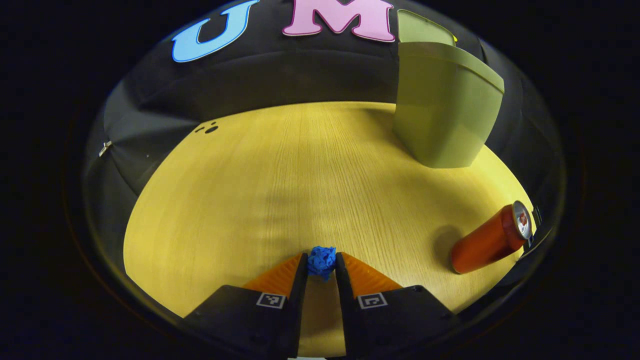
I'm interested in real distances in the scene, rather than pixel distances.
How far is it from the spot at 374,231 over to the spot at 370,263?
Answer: Around 45 mm.
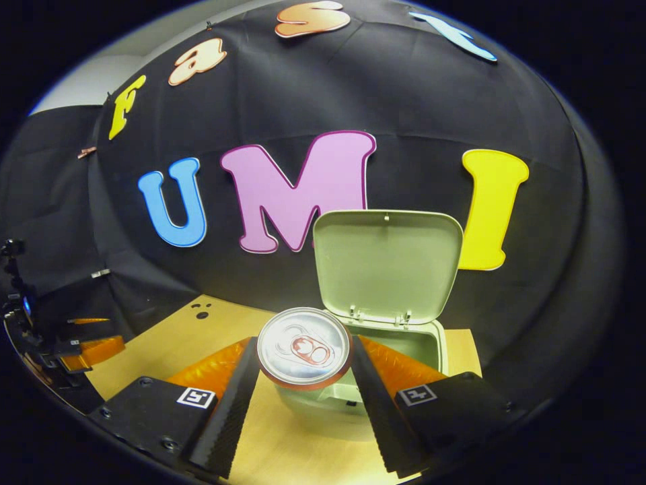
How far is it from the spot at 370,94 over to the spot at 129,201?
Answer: Around 801 mm.
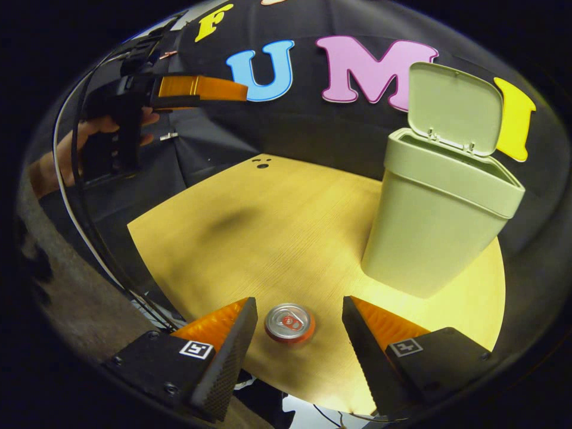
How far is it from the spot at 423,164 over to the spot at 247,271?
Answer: Around 328 mm.
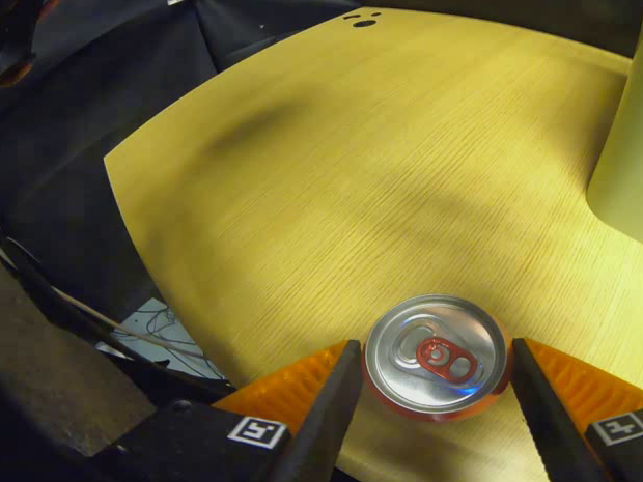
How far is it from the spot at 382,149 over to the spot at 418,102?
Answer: Around 97 mm.
